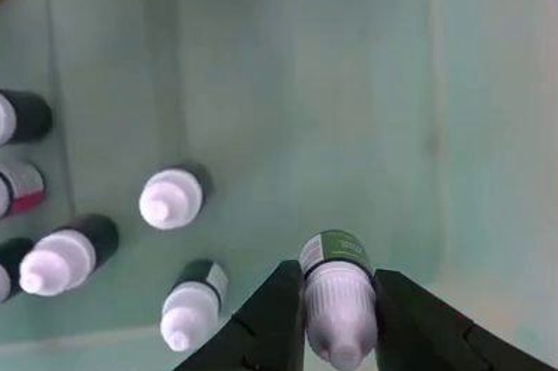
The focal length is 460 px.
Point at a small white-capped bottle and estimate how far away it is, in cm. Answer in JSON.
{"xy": [193, 304], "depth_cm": 14.3}
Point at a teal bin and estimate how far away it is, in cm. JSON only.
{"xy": [346, 76], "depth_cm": 16.9}
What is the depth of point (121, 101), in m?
0.165
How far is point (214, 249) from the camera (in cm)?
17.7
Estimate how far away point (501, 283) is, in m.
0.189
